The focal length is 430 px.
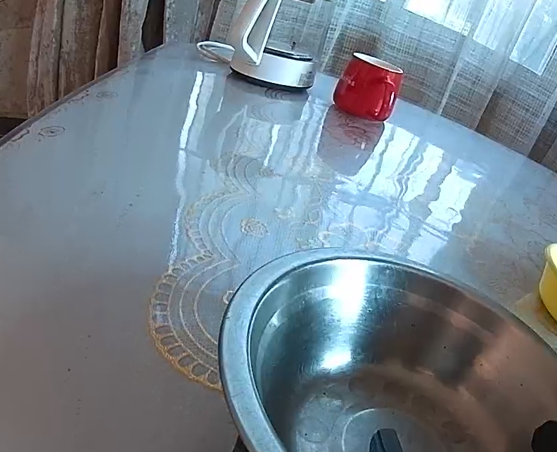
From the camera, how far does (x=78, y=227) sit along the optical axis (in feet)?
0.853

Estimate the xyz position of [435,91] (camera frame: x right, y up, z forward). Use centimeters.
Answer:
(39.0, 36.5, 103.5)

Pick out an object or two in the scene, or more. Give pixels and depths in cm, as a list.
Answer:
- steel bowl [389, 393]: 18.3 cm

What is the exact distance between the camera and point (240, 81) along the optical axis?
625 millimetres

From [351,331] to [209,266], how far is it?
10.4 cm

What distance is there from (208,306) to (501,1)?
44.82 inches

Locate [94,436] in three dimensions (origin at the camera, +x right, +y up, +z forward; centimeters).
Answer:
(-7.8, -8.2, 15.1)

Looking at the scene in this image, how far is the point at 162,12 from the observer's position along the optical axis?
0.927 metres

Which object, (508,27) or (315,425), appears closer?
(315,425)

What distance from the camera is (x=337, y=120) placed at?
57.6 centimetres

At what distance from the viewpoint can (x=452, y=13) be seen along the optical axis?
0.986 metres

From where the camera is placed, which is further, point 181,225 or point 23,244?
point 181,225

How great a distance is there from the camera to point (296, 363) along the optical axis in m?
0.172

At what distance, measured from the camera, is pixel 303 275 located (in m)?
0.175

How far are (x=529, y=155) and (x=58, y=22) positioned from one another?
135.2 cm

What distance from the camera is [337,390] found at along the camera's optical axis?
17.8cm

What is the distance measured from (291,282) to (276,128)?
0.346 metres

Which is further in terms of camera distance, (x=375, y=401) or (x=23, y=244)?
(x=23, y=244)
